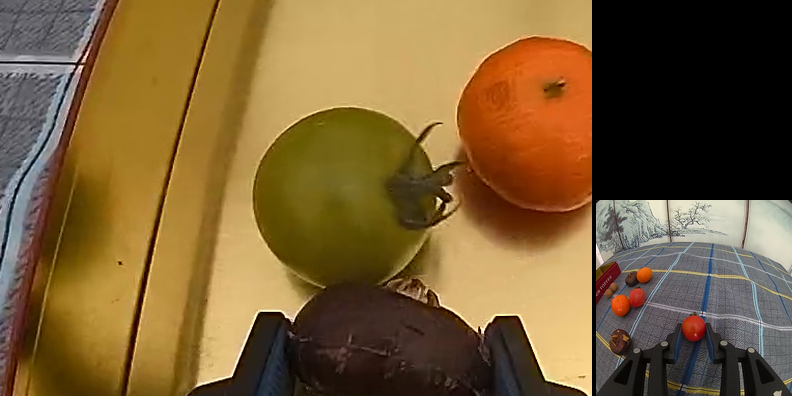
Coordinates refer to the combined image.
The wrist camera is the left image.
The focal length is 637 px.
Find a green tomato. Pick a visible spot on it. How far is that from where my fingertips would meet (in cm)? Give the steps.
Where the fingertips would meet: pixel (383, 331), depth: about 13.1 cm
Green tomato: pixel (338, 191), depth: about 11.7 cm
Forward = object depth - fingertip depth = 11.7 - 13.1 = -1.4 cm
Right of the fingertips: about -0.8 cm
Down from the fingertips: about -3.0 cm
Distance = sqrt(forward^2 + right^2 + down^2) = sqrt((-1.4)^2 + (-0.8)^2 + (-3.0)^2) = 3.4 cm
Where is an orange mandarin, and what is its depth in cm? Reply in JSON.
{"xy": [542, 125], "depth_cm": 12.6}
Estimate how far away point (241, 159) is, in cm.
15.7
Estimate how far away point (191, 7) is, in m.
0.158
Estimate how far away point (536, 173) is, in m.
0.128
